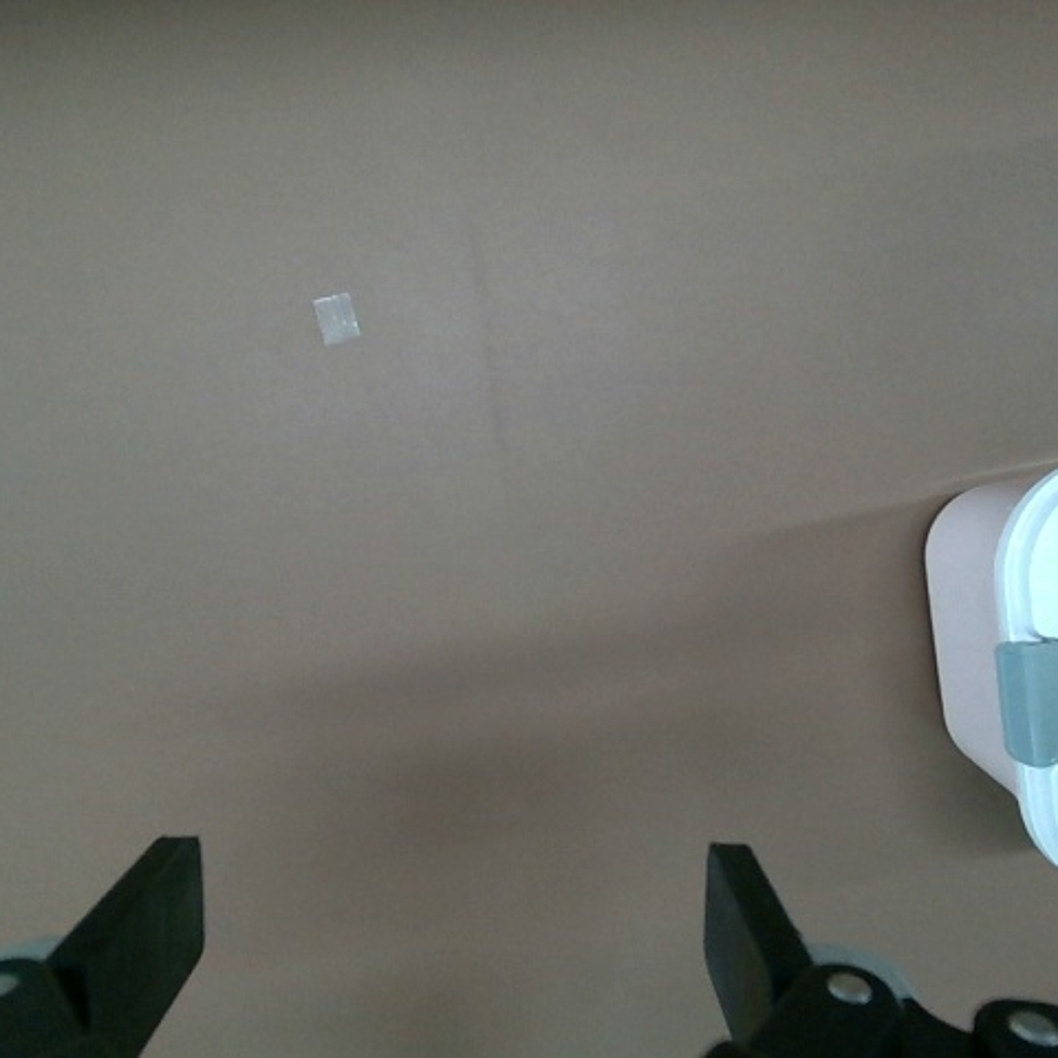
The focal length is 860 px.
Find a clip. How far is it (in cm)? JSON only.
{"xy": [1039, 702], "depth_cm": 43.3}
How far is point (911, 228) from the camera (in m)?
0.555
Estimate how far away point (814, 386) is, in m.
0.564
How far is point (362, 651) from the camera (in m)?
0.573
